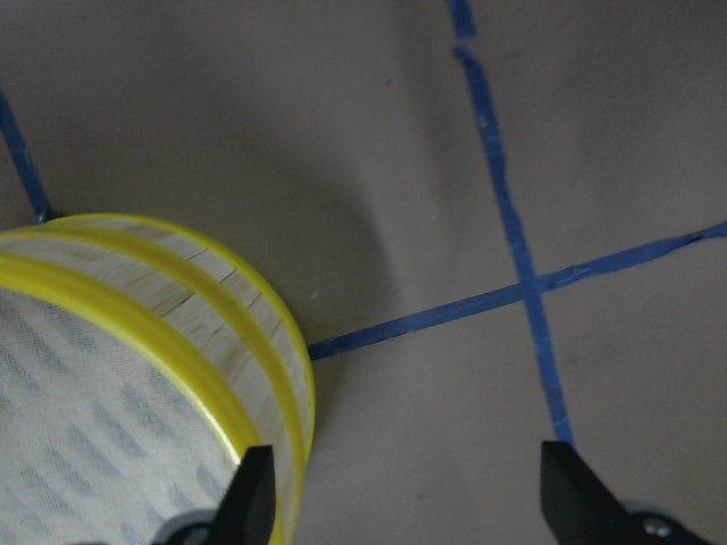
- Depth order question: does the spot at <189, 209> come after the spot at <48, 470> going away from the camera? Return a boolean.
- True
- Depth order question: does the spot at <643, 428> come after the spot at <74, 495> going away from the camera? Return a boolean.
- True
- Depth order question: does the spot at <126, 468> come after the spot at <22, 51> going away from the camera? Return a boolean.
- False
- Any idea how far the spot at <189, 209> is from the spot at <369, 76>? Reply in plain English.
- The distance from the spot at <189, 209> to the spot at <369, 76> is 0.120 meters.
